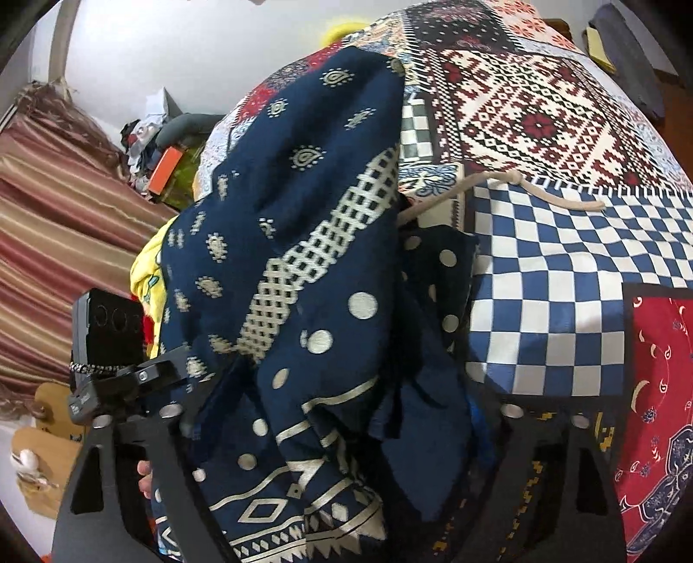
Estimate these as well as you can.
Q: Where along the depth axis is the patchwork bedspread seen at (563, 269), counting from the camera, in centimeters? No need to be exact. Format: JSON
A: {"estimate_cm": 10}
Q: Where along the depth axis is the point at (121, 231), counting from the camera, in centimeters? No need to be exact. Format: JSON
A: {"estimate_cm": 135}
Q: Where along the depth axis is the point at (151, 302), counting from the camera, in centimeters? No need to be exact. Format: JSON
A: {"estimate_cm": 44}
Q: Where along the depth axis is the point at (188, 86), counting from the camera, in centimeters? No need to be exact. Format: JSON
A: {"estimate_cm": 102}
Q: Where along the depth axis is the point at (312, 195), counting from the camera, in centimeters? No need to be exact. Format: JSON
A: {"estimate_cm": 9}
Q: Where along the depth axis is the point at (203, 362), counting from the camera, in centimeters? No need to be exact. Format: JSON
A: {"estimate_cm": 12}
